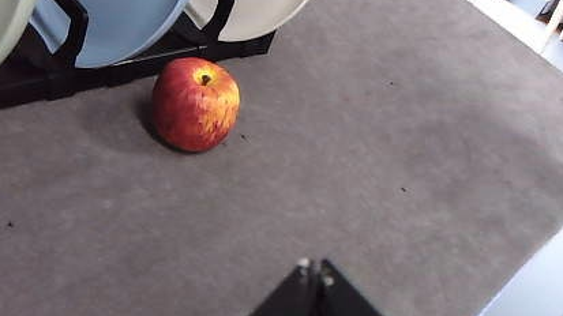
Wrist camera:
How far does the hand have to reach forward to get level with the rack at (34, 74)? Report lengths in mm.
Answer: 371
What lateral offset separates the rack at (34, 74) from the gripper's fingertips? Report lengths in mm. Positive means right.
Answer: -223
Quick one: lateral offset from the jaws to the apple at (194, 90)? Report lengths in mm. Count right as positive.
Answer: -95
